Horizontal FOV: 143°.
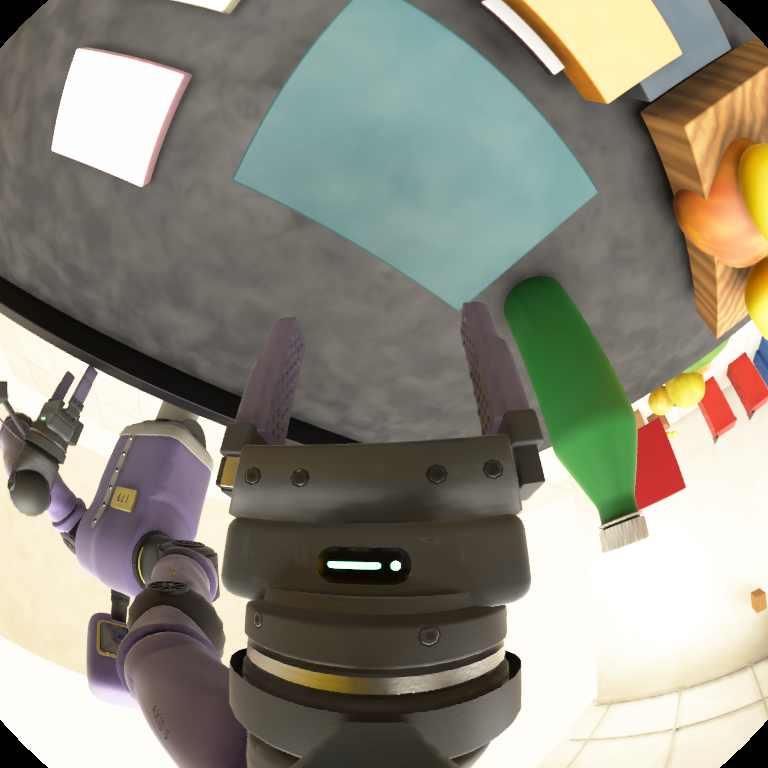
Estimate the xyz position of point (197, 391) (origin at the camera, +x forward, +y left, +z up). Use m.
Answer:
(0.362, 0.251, -0.010)

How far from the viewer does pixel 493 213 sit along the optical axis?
0.149 metres

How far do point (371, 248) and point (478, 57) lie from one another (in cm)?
12.6

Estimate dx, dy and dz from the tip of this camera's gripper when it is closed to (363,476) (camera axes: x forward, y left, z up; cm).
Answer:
(-6.1, 0.3, -4.7)

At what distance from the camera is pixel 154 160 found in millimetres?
148

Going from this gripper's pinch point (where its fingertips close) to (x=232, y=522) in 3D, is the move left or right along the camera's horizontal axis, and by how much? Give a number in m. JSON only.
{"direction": "left", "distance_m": 0.034}

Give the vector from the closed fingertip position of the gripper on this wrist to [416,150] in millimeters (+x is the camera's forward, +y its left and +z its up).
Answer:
(-5, -18, 91)

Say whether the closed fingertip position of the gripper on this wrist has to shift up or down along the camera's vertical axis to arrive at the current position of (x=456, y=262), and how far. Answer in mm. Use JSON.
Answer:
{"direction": "up", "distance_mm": 49}

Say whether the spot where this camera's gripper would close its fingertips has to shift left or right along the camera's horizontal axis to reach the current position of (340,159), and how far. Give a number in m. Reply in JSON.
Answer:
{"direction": "left", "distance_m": 0.020}

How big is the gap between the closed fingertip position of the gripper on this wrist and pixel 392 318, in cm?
18.1

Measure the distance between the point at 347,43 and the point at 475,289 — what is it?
0.166 metres

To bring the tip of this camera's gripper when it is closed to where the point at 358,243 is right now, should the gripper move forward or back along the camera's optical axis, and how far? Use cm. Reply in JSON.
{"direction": "forward", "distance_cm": 3.9}

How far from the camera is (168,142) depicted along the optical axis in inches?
5.65

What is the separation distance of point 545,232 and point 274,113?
6.53 inches

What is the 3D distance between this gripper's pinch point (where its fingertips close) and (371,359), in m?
0.224

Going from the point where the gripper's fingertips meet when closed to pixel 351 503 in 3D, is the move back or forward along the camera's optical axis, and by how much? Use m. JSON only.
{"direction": "back", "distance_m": 0.064}

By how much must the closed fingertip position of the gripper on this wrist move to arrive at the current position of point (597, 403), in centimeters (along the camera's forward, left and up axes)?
(3.9, -14.1, -3.9)

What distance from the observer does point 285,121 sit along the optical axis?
10.6cm

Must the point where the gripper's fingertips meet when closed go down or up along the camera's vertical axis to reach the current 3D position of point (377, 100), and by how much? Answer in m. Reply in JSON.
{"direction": "up", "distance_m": 0.107}

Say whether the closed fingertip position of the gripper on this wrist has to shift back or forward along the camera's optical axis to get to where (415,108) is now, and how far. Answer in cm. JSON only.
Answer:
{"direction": "back", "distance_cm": 2.4}
